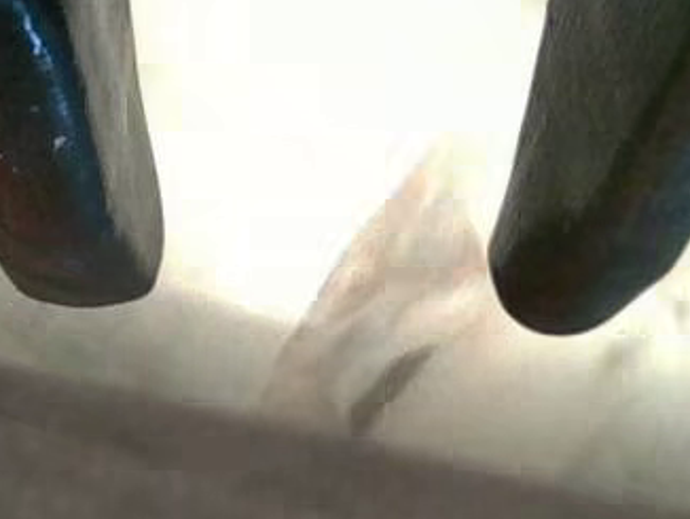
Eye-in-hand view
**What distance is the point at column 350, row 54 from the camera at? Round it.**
69 centimeters

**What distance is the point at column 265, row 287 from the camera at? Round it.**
69 centimeters

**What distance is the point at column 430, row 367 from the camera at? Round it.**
74 centimeters

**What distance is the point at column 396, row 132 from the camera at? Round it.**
71 centimeters

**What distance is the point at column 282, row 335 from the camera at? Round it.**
70 centimeters

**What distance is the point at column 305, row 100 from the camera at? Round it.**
68 centimeters

